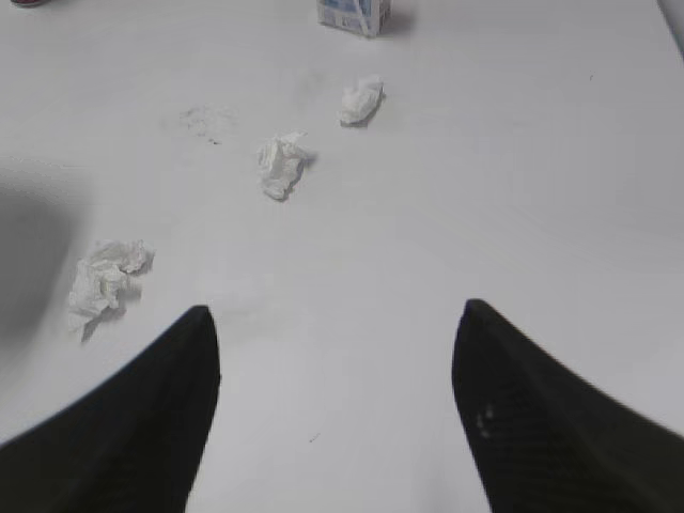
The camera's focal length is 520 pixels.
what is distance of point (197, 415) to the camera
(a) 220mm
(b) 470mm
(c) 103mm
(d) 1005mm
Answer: c
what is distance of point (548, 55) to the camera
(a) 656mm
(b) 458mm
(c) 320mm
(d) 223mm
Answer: b
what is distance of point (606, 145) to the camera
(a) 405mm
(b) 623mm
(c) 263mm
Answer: a
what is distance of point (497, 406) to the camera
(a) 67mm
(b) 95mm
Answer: b
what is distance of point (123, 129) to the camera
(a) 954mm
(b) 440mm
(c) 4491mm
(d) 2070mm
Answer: b
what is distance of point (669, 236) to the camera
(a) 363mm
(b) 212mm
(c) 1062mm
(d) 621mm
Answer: a
